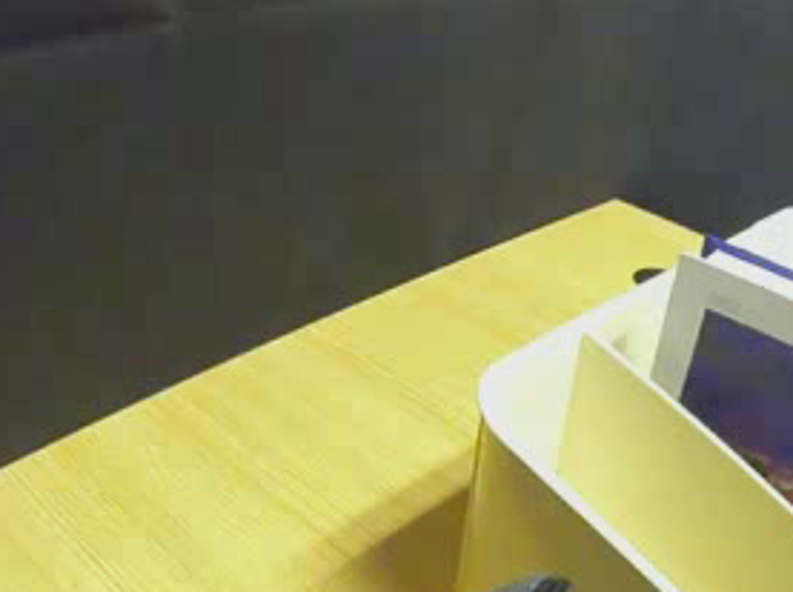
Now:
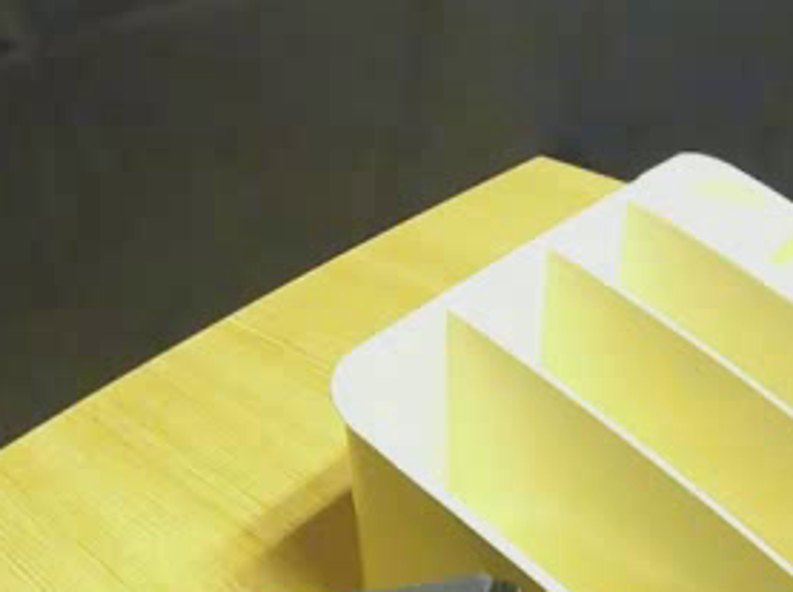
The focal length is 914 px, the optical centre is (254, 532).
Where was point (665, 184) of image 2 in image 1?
[776, 233]
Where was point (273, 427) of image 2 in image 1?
[356, 438]
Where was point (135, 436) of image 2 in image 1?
[214, 433]
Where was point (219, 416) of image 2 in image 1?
[300, 421]
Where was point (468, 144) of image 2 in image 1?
[555, 179]
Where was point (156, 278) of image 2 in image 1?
[252, 277]
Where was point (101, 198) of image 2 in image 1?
[217, 188]
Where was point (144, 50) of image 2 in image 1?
[285, 43]
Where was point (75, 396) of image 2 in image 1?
[154, 388]
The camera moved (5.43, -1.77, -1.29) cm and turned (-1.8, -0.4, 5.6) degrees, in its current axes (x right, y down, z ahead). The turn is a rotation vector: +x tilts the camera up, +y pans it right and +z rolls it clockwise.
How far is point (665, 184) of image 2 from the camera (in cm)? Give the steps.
Match in image 1: (776, 233)
Lens distortion: too large to triangulate
Depth ≈ 50.6 cm
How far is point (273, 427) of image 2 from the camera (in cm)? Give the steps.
Match in image 1: (356, 438)
Lens distortion: too large to triangulate
Depth ≈ 64.7 cm
